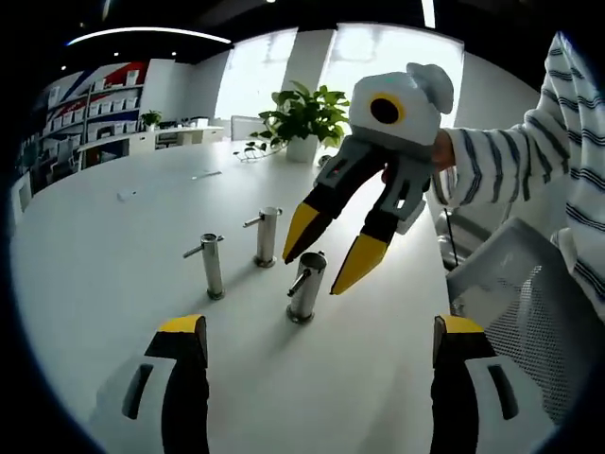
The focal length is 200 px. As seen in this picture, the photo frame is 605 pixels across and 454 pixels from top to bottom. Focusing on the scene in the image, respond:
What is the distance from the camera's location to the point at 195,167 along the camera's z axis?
49.8cm

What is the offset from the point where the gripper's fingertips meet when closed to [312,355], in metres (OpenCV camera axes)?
(-0.006, 0.042, 0.023)

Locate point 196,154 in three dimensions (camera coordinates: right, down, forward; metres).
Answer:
(-0.485, -0.309, 0.660)

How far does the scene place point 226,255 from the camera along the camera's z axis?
0.22 metres

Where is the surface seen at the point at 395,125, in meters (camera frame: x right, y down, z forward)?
(0.060, -0.079, 0.127)

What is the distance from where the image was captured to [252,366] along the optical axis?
0.12 meters

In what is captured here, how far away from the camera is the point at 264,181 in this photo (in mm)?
492

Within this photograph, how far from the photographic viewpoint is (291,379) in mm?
116

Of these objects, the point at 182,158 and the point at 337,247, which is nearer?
the point at 337,247

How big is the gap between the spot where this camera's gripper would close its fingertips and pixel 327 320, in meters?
0.06

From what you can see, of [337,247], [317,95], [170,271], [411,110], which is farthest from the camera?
[317,95]

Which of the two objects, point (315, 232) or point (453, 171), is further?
point (453, 171)

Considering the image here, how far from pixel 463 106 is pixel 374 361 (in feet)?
8.71

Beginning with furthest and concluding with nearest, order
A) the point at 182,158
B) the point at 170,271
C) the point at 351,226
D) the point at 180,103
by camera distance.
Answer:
1. the point at 180,103
2. the point at 182,158
3. the point at 351,226
4. the point at 170,271

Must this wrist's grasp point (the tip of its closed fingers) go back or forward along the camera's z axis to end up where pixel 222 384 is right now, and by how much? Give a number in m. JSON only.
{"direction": "back", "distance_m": 0.018}

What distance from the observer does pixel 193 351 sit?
0.206ft

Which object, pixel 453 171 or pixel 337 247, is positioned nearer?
pixel 453 171

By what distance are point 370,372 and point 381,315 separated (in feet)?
0.23

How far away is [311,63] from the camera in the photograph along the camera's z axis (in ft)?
6.71

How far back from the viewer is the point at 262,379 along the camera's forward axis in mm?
111

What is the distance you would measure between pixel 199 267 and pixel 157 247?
0.07m

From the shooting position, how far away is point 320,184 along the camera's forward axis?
16.6cm

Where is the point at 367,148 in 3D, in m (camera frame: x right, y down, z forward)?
(0.045, -0.072, 0.161)

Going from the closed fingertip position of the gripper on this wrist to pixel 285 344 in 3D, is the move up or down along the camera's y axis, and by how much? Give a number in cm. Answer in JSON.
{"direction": "down", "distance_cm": 3.4}

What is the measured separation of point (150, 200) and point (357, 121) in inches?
14.97

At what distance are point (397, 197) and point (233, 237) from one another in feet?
0.69

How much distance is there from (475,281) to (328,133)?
704mm
